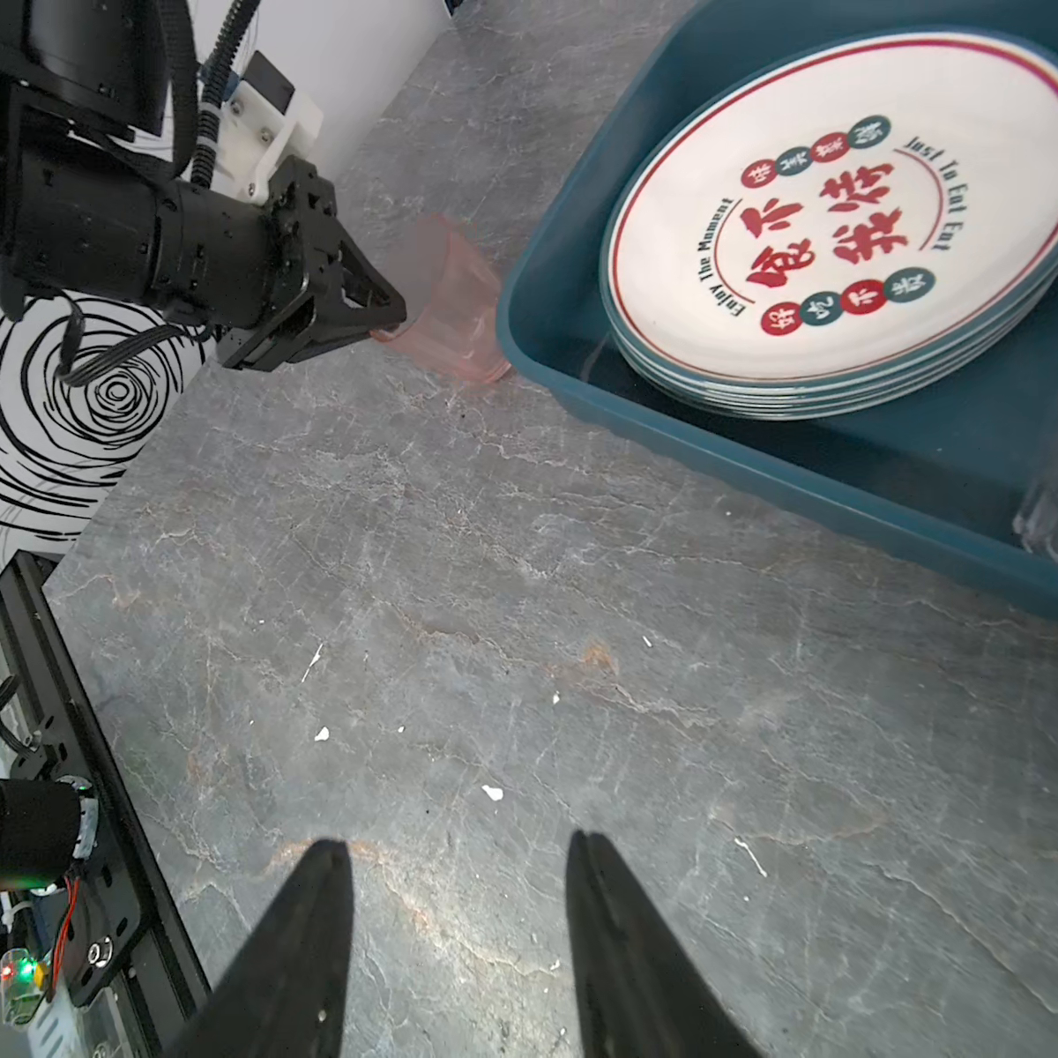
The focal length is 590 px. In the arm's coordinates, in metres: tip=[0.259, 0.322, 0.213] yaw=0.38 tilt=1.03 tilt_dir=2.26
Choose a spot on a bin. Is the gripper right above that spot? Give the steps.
Bin: pixel (771, 464)
Where the gripper would land: (661, 859)
Offset right in the image ≈ 0.074 m
Offset up in the image ≈ 0.120 m
Image right, in the arm's axes = (cos(yaw), sin(yaw)) = (cos(0.38), sin(0.38)) = (0.929, 0.371)
Image up, in the arm's axes = (-sin(yaw), cos(yaw)) = (-0.371, 0.929)
Move = offset right × image right + offset up × image up = 0.074 × (0.929, 0.371) + 0.120 × (-0.371, 0.929) = (0.024, 0.139) m
Goal = tip + move = (0.259, 0.322) + (0.024, 0.139) = (0.283, 0.461) m
Length of the move = √(0.024² + 0.139²) = 0.141 m
Lined up (within 0.02 m)? 0.141 ≥ 0.02, so no
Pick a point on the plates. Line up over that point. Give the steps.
Plates: pixel (845, 210)
Where the gripper would land: (661, 859)
Offset right in the image ≈ 0.140 m
Offset up in the image ≈ 0.261 m
Image right, in the arm's axes = (cos(yaw), sin(yaw)) = (cos(0.38), sin(0.38)) = (0.929, 0.371)
Image up, in the arm's axes = (-sin(yaw), cos(yaw)) = (-0.371, 0.929)
Move = offset right × image right + offset up × image up = 0.140 × (0.929, 0.371) + 0.261 × (-0.371, 0.929) = (0.033, 0.294) m
Goal = tip + move = (0.259, 0.322) + (0.033, 0.294) = (0.292, 0.616) m
Length of the move = √(0.033² + 0.294²) = 0.296 m
Lined up before the move (within 0.02 m)? 0.296 ≥ 0.02, so no
